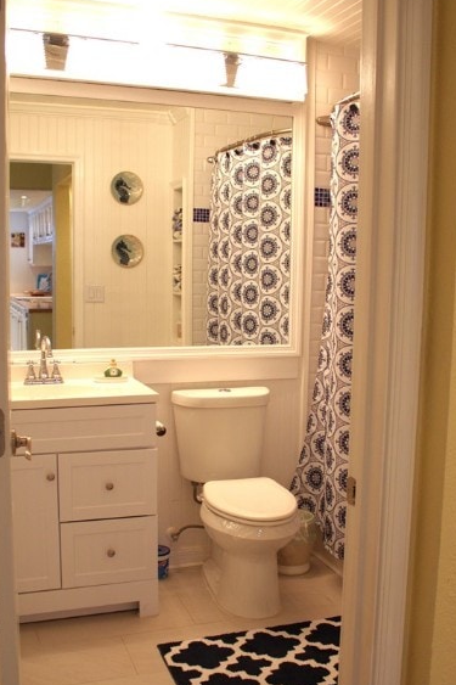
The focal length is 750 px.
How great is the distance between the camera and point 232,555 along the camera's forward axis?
2.89 metres

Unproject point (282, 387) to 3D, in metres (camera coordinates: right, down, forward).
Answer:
(0.25, 0.21, 3.50)

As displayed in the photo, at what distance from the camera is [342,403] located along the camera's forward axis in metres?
3.14

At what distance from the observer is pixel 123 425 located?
9.20 ft

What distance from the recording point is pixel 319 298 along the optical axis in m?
3.51

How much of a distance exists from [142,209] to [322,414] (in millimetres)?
1191

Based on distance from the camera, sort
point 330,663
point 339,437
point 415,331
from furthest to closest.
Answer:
point 339,437 > point 330,663 > point 415,331

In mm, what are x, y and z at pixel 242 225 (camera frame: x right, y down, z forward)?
(68, -535, 3481)

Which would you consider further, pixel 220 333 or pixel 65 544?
pixel 220 333

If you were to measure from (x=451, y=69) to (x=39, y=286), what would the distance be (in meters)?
2.12

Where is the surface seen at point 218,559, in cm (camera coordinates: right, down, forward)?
(-4, 94, 324)

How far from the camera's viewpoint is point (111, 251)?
10.7ft

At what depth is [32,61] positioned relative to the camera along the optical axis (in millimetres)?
2963

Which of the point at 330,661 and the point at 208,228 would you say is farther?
the point at 208,228

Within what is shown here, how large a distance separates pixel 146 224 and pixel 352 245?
0.90 meters

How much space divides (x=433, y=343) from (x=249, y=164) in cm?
216

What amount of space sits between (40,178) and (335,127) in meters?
1.24

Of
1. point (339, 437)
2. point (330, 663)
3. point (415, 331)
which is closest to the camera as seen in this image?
point (415, 331)

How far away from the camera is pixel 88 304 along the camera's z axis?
10.6ft

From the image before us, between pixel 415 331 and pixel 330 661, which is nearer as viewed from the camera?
pixel 415 331

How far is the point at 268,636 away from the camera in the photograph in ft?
8.93

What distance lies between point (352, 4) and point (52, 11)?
45.1 inches

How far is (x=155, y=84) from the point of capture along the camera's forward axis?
315cm
